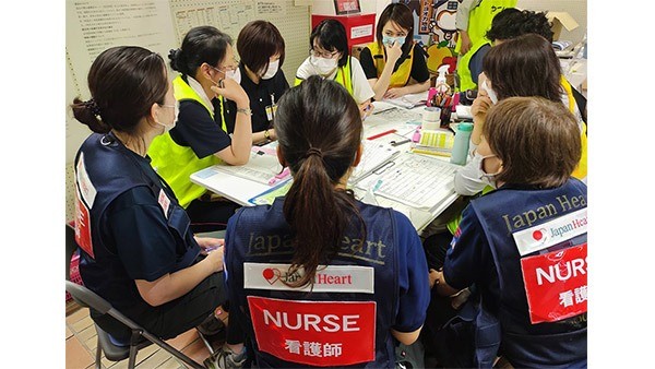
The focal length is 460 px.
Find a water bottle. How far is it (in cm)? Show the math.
Pixel: (461, 143)
Edge pixels: (457, 164), (465, 123)
Apparent size = √((465 − 457)² + (164 − 123)²) = 42 px
Physical size ≈ 15.7 cm
Depth = focal length × physical size ÷ apparent size = 460 × 15.7 ÷ 42 = 172.0 cm
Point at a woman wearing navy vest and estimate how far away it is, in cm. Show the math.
Pixel: (138, 205)
Edge pixels: (111, 48), (159, 336)
Apparent size = √((159 − 111)² + (336 − 48)²) = 292 px
Physical size ≈ 76.8 cm
Depth = focal length × physical size ÷ apparent size = 460 × 76.8 ÷ 292 = 121.0 cm
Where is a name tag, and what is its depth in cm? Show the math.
Pixel: (314, 331)
Edge pixels: (252, 323), (374, 337)
Apparent size = √((374 − 252)² + (337 − 323)²) = 123 px
Physical size ≈ 27.0 cm
Depth = focal length × physical size ÷ apparent size = 460 × 27.0 ÷ 123 = 101.0 cm
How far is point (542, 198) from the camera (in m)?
1.124
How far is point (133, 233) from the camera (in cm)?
112.7
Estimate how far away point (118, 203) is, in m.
1.119
